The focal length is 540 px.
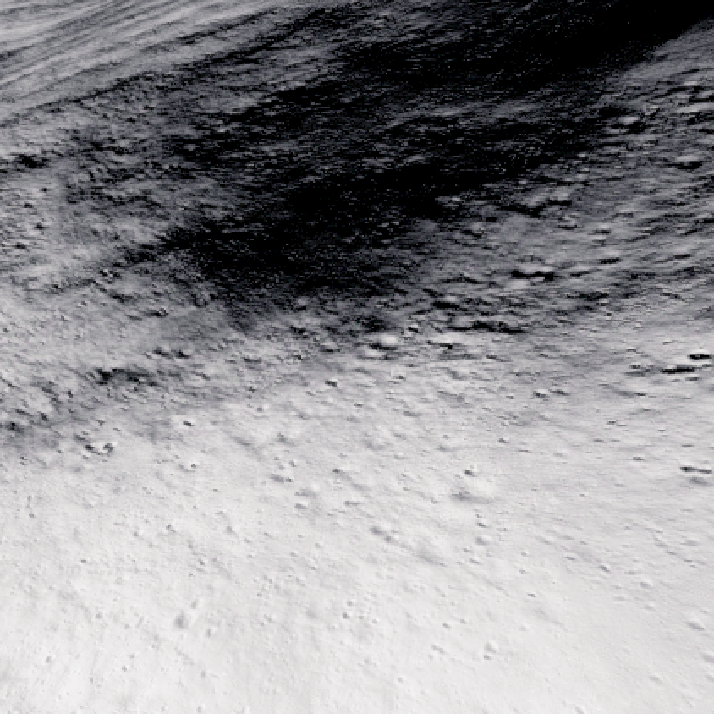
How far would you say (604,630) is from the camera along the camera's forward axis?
16149 mm

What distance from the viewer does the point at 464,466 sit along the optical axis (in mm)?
23479

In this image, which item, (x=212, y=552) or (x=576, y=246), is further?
(x=576, y=246)

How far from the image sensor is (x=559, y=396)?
2519 centimetres

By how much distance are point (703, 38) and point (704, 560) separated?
1548 inches

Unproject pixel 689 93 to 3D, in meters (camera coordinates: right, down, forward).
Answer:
(21.82, -17.57, 36.26)

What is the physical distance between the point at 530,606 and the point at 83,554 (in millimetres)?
17704

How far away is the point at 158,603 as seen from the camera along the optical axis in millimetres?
20058

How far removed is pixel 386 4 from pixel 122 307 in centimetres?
5181

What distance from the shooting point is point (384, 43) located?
5630 cm

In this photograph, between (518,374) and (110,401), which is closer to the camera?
(518,374)

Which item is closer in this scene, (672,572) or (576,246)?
(672,572)

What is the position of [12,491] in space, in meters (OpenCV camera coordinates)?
(-17.93, 6.89, 27.51)

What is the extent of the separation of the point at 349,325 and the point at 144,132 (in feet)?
134

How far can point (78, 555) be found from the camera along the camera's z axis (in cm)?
2325

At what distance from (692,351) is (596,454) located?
6685 mm

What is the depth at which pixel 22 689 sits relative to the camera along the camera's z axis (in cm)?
1761

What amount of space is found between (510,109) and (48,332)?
1556 inches

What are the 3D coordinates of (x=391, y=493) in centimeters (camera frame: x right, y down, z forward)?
(125, 530, 2295)

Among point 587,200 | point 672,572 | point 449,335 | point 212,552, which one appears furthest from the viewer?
point 587,200

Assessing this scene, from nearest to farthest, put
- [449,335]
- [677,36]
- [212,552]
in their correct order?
[212,552] → [449,335] → [677,36]

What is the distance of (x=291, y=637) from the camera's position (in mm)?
17716

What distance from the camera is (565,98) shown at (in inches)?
1629
